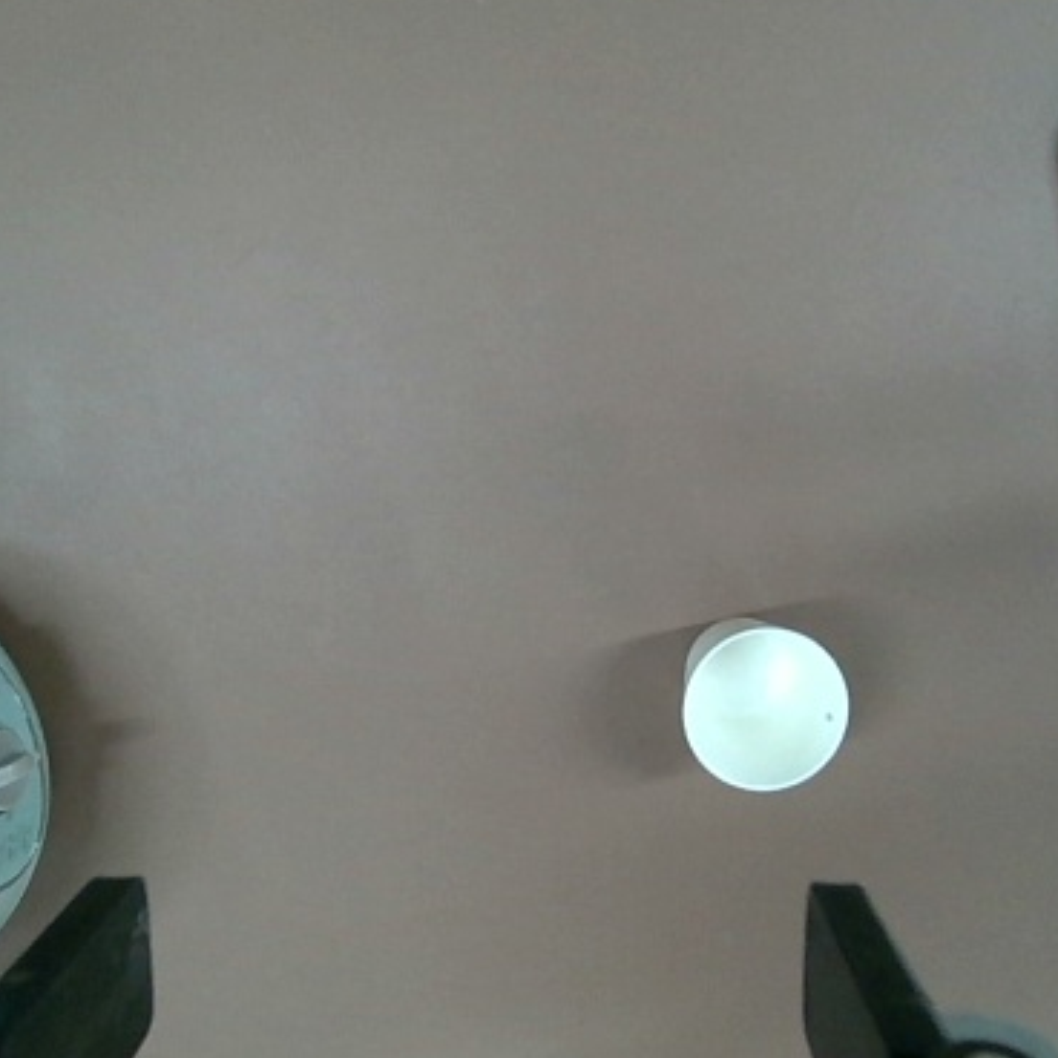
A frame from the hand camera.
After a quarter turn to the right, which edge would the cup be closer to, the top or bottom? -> bottom
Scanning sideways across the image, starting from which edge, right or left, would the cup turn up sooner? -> right
